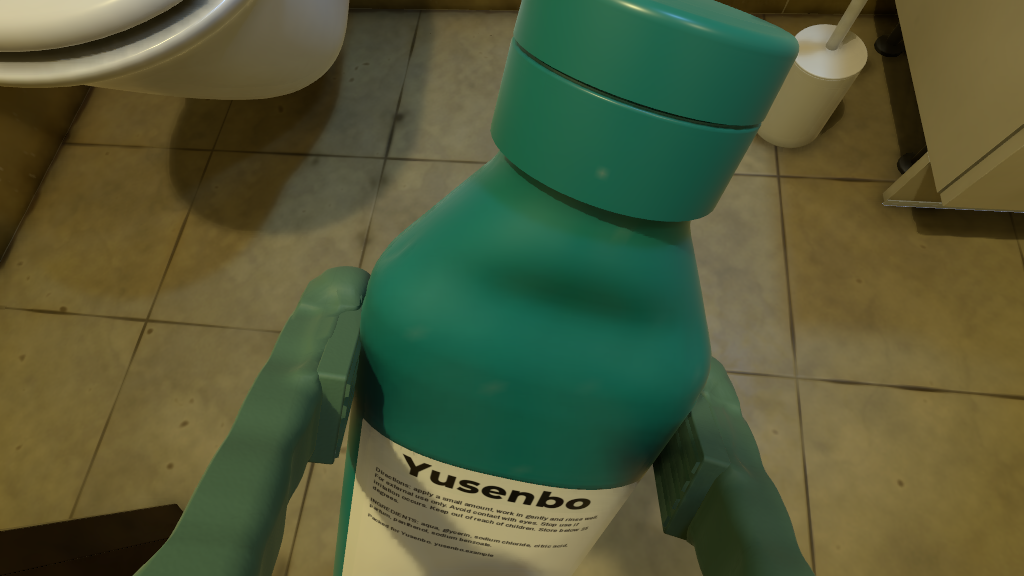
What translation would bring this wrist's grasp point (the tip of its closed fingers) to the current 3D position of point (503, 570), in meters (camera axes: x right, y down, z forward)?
(-0.004, 0.056, 0.002)

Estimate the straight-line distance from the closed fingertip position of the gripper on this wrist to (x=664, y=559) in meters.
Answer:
0.567

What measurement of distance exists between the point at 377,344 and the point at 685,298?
58mm

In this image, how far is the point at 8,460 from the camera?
0.695 metres

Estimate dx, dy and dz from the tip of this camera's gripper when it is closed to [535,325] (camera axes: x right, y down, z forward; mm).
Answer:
(3, -12, -44)

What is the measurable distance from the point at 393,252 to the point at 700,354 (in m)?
0.063

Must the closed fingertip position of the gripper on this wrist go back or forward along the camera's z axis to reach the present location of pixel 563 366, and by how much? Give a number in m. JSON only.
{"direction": "back", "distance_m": 0.041}

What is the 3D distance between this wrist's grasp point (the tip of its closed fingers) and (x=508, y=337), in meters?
0.044

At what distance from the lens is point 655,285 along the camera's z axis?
0.281 feet

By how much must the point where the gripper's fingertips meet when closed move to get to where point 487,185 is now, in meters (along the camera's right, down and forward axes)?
(-0.006, -0.036, -0.046)

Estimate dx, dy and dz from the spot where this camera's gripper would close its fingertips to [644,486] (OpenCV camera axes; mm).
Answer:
(157, 219, 486)

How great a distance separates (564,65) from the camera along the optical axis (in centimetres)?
6.7

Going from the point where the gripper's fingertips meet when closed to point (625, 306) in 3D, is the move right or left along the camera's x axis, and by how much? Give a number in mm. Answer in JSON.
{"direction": "right", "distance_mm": 18}

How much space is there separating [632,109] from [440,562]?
0.123 meters

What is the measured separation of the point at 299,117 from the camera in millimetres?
877

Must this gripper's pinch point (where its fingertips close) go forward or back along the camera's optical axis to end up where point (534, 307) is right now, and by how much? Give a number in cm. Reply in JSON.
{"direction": "back", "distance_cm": 4.5}

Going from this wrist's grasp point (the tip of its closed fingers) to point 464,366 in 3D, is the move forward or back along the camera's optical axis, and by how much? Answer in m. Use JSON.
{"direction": "back", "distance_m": 0.040}

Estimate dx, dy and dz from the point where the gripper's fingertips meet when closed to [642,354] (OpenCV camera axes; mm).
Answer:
(22, -7, -40)

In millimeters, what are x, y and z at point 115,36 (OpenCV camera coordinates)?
(-323, -205, 423)

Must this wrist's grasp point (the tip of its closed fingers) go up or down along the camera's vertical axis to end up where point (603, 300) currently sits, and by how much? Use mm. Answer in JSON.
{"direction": "up", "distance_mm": 17}
